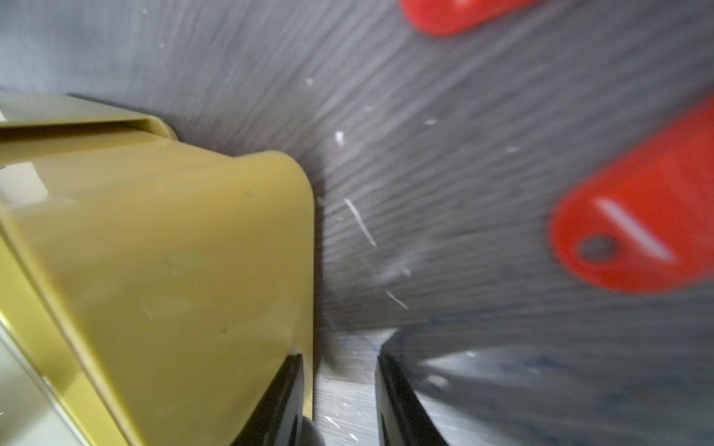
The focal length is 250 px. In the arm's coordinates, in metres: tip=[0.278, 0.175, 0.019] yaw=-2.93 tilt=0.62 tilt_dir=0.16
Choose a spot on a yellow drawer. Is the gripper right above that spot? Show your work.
Yellow drawer: pixel (174, 251)
Where the gripper would land: (358, 352)
Error right in the picture ≈ -0.019 m
Error up in the picture ≈ 0.058 m
Picture right, in the arm's axes = (cos(yaw), sin(yaw)) = (cos(-2.93), sin(-2.93)) = (-0.978, -0.210)
Picture up, in the arm's axes = (-sin(yaw), cos(yaw)) = (0.210, -0.978)
Move = error right × picture right + error up × picture up = -0.019 × (-0.978, -0.210) + 0.058 × (0.210, -0.978) = (0.031, -0.053) m
Target = tip + move = (0.278, 0.175) + (0.031, -0.053) = (0.309, 0.122) m
Distance to move = √(0.031² + (-0.053)²) = 0.061 m
Lined up (within 0.02 m)? 0.061 ≥ 0.02, so no
